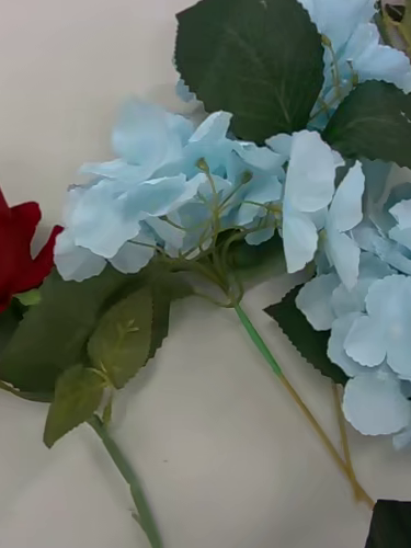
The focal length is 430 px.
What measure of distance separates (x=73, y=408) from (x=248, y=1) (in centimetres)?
23.0

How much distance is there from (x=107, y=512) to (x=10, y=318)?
120mm

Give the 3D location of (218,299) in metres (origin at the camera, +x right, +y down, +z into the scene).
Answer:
(0.008, 0.017, 0.272)

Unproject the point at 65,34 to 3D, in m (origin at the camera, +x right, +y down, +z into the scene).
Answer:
(-0.095, -0.162, 0.295)

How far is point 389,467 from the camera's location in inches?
10.81

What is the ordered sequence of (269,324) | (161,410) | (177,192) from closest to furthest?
(177,192)
(161,410)
(269,324)

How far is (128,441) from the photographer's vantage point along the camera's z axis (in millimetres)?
236

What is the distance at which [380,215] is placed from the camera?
24.9 cm

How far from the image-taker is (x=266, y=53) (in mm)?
241

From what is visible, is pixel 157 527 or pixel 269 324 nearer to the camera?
pixel 157 527

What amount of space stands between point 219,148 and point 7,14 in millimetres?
191

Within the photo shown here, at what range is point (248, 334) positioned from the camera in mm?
272

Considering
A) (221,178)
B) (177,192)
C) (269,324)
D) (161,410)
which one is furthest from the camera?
(269,324)

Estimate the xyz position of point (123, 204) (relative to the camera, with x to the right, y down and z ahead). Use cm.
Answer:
(-3.6, -3.0, 18.8)

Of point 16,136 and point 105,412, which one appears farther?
point 16,136

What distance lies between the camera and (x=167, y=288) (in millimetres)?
243

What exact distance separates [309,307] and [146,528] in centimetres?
15.6

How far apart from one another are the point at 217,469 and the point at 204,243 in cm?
13.2

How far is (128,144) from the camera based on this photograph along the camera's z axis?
202 millimetres

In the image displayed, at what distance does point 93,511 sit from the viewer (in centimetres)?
22.1

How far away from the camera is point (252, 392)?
0.862 ft

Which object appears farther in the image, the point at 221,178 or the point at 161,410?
the point at 161,410

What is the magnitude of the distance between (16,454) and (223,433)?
116 mm
